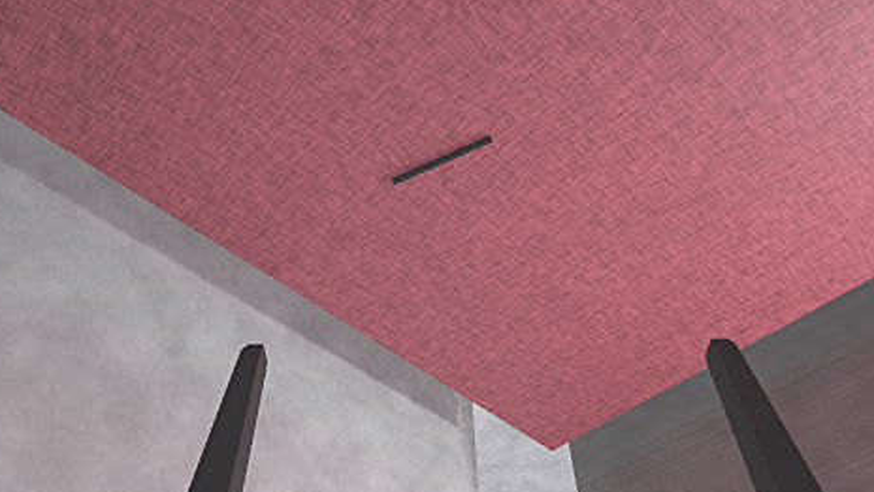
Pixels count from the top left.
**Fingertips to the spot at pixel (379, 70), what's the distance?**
My estimate: 0.410 meters.

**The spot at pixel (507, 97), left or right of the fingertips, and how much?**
Roughly 0.053 meters right.

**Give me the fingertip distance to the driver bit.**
0.432 meters.

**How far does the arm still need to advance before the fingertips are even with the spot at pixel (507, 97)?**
0.384 meters forward.

